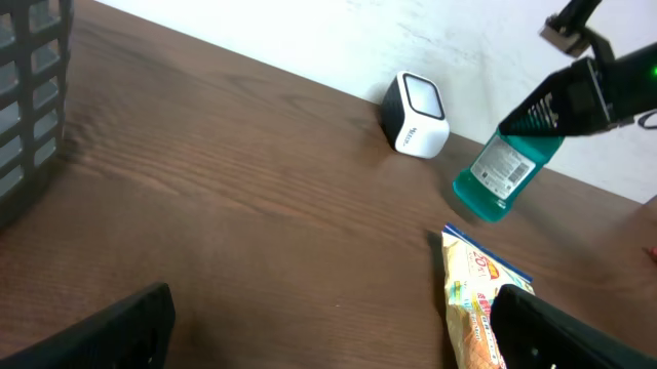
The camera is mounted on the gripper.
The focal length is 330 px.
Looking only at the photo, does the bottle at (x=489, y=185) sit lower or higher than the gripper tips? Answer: Higher
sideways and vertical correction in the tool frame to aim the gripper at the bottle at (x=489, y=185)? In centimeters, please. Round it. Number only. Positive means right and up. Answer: +19, -11
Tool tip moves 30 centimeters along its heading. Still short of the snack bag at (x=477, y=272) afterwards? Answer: No
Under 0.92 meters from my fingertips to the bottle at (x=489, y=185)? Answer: Yes
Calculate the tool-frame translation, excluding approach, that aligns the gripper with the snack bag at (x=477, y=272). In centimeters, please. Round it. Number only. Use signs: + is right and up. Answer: +14, -14
